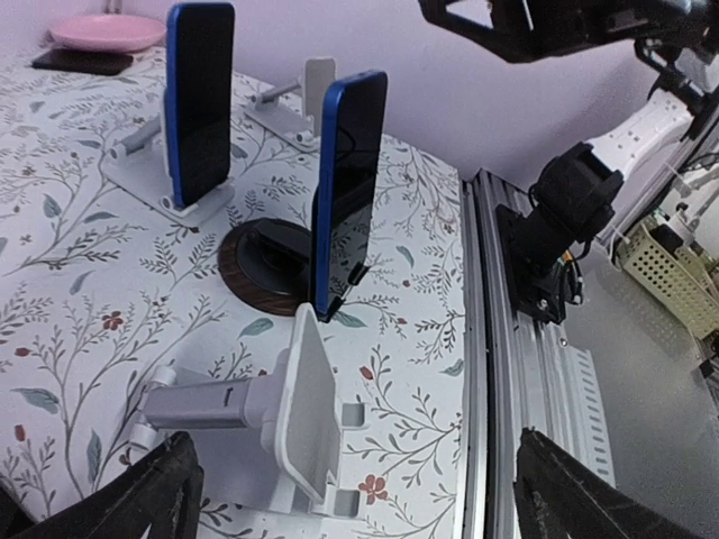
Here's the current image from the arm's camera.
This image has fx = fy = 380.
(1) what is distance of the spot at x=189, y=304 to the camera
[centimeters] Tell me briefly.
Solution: The estimated depth of the spot at x=189, y=304 from the camera is 23.3 cm.
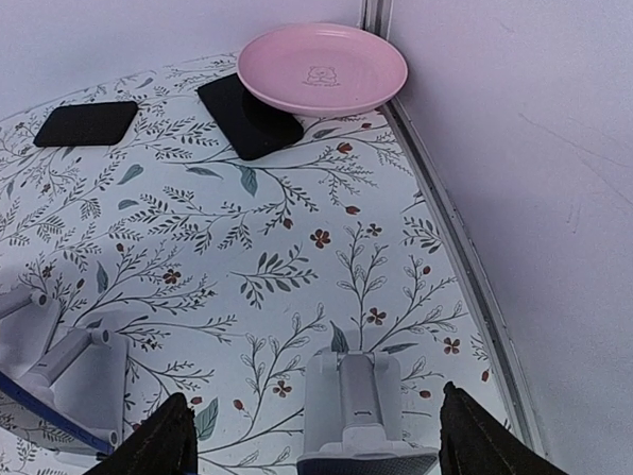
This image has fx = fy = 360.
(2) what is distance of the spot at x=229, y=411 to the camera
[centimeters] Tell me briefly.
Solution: The estimated depth of the spot at x=229, y=411 from the camera is 22.8 cm.
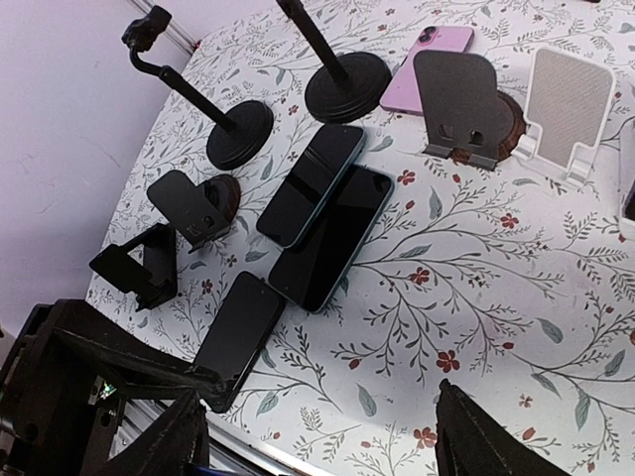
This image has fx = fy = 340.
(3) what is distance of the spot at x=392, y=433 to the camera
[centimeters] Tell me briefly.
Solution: The estimated depth of the spot at x=392, y=433 from the camera is 23.2 cm.
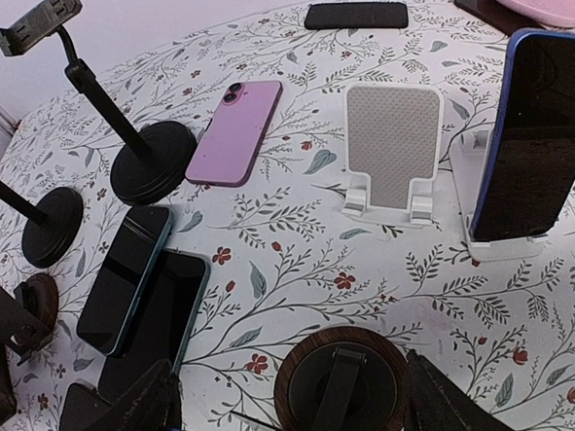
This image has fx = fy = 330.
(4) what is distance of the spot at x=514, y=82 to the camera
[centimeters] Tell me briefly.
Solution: The estimated depth of the spot at x=514, y=82 from the camera is 12.3 cm.
